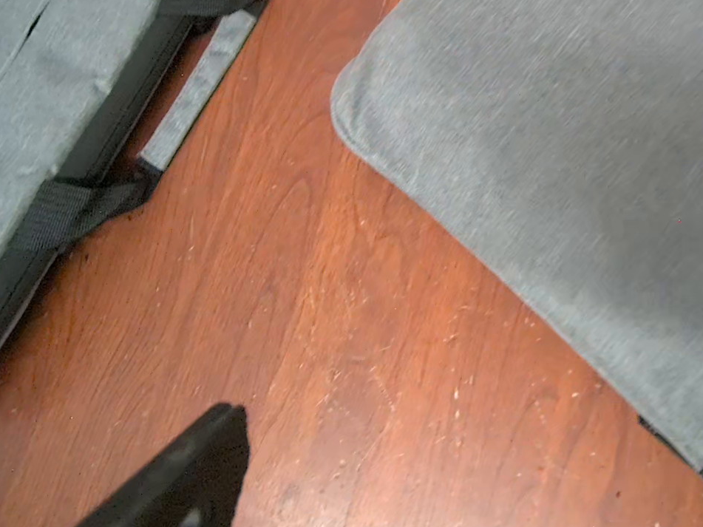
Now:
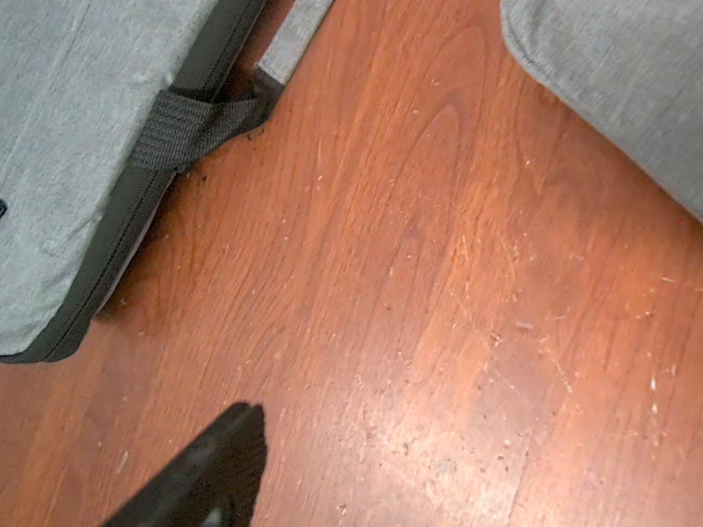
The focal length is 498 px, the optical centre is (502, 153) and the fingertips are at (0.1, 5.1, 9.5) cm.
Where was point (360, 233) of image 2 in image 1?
[224, 294]
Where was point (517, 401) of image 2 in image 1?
[351, 425]
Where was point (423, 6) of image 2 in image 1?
[283, 100]
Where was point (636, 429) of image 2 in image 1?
[444, 433]
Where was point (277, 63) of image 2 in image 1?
[157, 152]
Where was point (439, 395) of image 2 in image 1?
[287, 429]
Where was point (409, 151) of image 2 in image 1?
[268, 220]
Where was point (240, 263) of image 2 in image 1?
[115, 331]
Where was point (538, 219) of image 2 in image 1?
[370, 268]
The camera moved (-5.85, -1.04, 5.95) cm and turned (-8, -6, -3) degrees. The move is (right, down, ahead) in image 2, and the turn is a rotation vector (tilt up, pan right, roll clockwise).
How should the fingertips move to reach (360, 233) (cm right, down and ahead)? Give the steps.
Same point in image 1: (224, 294)
Lens distortion: small
Corrected for the turn = (224, 294) rotated by (8, 6, 3) degrees = (290, 204)
Parallax in x = 290 - 360 = -70 px
Pixels from centre = 290 - 502 = -212 px
Depth = (focal length × move right - pixels from centre × move ahead) / parallax = (498 × (-5.85) - (-212) × 5.95) / (-70) = (-2913.3 - (-1261.4)) / (-70) = -1651.9 / (-70) = 23.6 cm
Right of the camera ≈ -6.7 cm
Down from the camera ≈ 3.5 cm
From the fingertips = (right, down, depth) - fingertips = (-6.7, 3.5, 23.6) - (0.1, 5.1, 9.5) = (-6.8, -1.6, 14.1) cm
Between the fingers? no
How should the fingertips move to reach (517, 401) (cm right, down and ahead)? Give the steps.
Same point in image 1: (351, 425)
Lens distortion: small
Corrected for the turn = (351, 425) rotated by (8, 6, 3) degrees = (403, 329)
Parallax in x = 403 - 517 = -114 px
Pixels from centre = 403 - 502 = -99 px
Depth = (focal length × move right - pixels from centre × move ahead) / parallax = (498 × (-5.85) - (-99) × 5.95) / (-114) = (-2913.3 - (-589.05)) / (-114) = -2324.25 / (-114) = 20.4 cm
Right of the camera ≈ 0.6 cm
Down from the camera ≈ 9.5 cm
From the fingertips = (right, down, depth) - fingertips = (0.6, 9.5, 20.4) - (0.1, 5.1, 9.5) = (0.5, 4.4, 10.9) cm
Between the fingers? no
